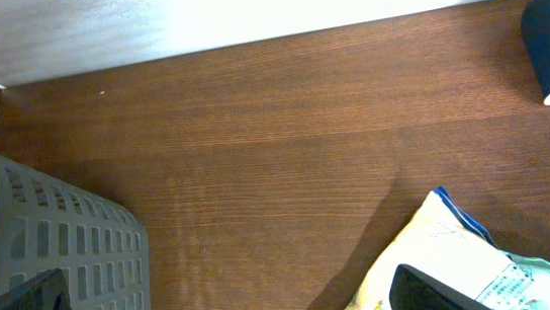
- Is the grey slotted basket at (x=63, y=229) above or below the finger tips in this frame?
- above
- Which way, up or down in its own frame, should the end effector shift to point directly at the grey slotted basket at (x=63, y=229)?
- down
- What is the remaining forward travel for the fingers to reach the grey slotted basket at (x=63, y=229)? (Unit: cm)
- 17 cm
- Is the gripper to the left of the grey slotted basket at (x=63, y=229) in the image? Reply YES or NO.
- NO
